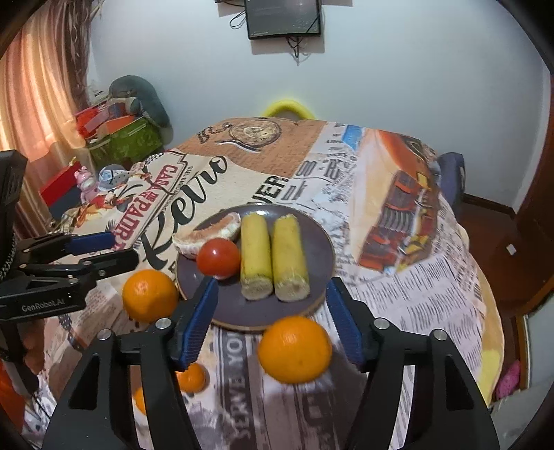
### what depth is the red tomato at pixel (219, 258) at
22.1 centimetres

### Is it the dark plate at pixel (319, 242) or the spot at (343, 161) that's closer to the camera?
The dark plate at pixel (319, 242)

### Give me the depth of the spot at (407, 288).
21.3 centimetres

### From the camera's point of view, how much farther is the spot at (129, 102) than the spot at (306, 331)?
89.7 centimetres

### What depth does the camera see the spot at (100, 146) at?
104.9 centimetres

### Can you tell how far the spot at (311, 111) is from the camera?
110.7 centimetres

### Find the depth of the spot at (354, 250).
26.1 centimetres

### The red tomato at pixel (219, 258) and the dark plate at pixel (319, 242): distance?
12.4 centimetres

